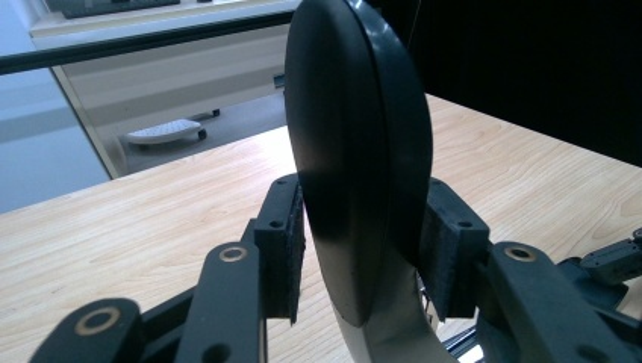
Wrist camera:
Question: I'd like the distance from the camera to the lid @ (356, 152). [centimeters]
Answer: 7.1 centimeters

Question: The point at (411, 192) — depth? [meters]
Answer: 0.076 meters

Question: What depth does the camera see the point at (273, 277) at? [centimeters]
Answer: 7.8 centimeters

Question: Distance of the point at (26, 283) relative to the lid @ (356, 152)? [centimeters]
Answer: 44.1 centimeters

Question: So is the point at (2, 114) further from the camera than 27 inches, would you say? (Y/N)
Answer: Y

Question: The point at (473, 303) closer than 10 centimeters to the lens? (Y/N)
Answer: Y

